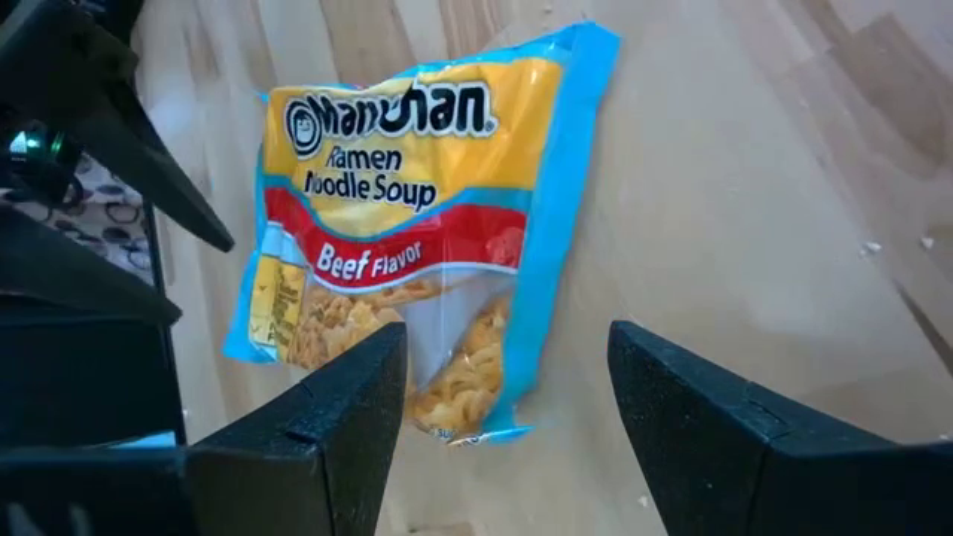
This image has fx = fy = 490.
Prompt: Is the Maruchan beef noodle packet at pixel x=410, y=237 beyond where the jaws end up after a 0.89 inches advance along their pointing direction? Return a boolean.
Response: true

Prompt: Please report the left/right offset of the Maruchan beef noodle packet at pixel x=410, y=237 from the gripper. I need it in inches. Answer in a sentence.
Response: The left-right offset of the Maruchan beef noodle packet at pixel x=410, y=237 with respect to the end effector is 1.1 inches left.

